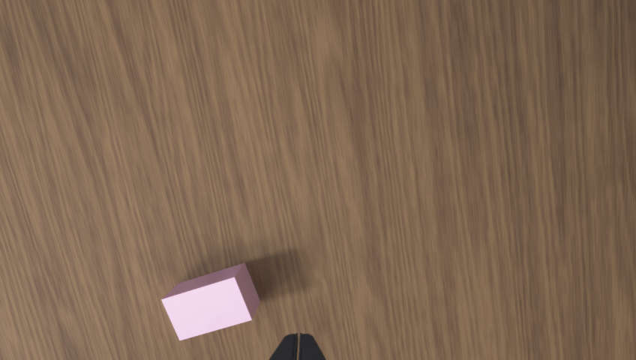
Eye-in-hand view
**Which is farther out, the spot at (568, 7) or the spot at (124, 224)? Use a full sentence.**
Of the two, the spot at (568, 7) and the spot at (124, 224), the farther is the spot at (124, 224).

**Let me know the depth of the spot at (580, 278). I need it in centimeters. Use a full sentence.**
From the viewpoint of this photo, the spot at (580, 278) is 17.2 cm away.

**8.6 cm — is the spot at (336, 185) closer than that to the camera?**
no

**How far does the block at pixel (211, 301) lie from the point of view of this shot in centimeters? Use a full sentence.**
From the viewpoint of this photo, the block at pixel (211, 301) is 17.0 cm away.

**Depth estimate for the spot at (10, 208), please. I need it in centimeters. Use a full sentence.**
The distance between the lens and the spot at (10, 208) is 19.1 cm.

